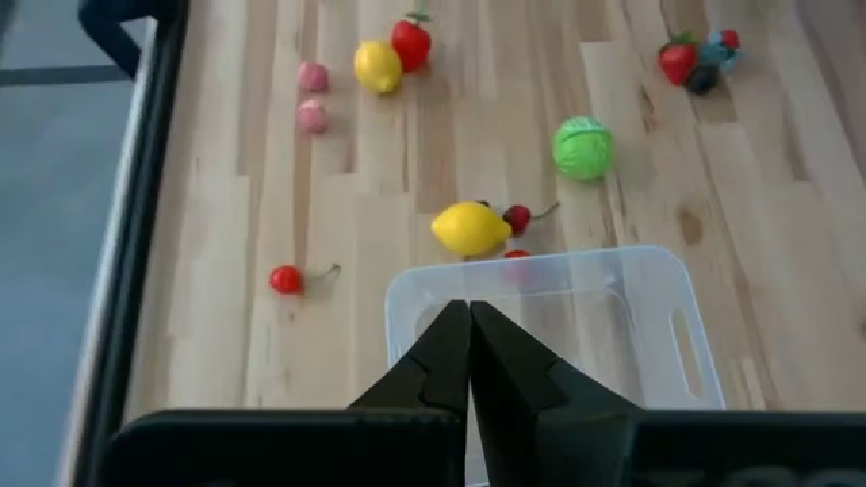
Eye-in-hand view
Question: If I drag the strawberry @ (409, 42) straight toward the green ball, which way does it move in the image, right or left?
A: left
B: right
Answer: B

Question: If something struck the lone cherry @ (286, 279) on its right as seen in the photo, would the lone cherry @ (286, 279) move toward the edge or the middle of the frame?
A: the edge
B: the middle
Answer: A

Question: Suppose an object were set at the exact midpoint of the lone cherry @ (286, 279) and the green ball. Would it show up right of the lone cherry @ (286, 279) in the image?
A: no
B: yes
Answer: B

Question: If the photo is revealed on screen with a downward wipe, which of the green ball or the lone cherry @ (286, 279) shows up first?
A: the green ball
B: the lone cherry
Answer: A

